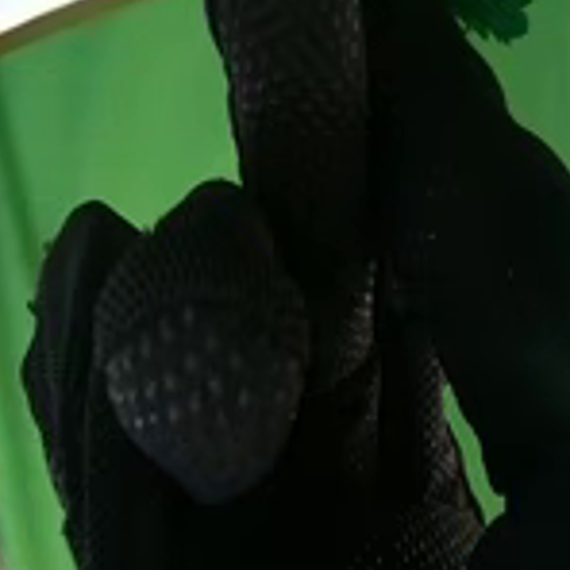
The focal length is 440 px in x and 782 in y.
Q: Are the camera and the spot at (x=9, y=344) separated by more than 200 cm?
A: No
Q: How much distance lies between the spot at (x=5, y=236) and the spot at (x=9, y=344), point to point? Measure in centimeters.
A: Around 18.2 cm
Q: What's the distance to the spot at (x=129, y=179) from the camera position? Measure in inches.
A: Around 49.7 in
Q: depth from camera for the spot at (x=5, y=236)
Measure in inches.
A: Around 49.3 in
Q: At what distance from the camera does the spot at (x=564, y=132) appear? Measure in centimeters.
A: Around 121.1 cm
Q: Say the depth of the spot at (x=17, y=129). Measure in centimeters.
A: Around 123.2 cm
